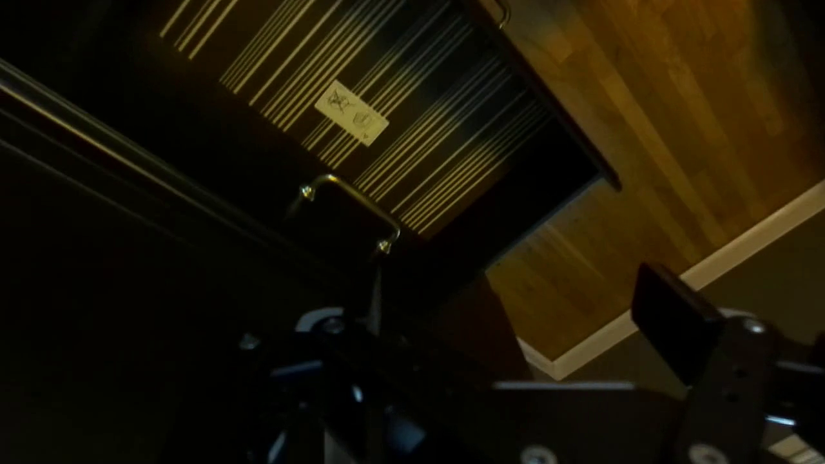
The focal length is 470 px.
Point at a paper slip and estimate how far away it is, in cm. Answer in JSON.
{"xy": [351, 113], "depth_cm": 67.9}
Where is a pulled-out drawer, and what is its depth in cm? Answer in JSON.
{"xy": [450, 173], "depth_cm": 76.0}
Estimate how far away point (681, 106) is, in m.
1.476
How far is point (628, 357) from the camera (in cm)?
216.7
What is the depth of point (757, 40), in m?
1.387
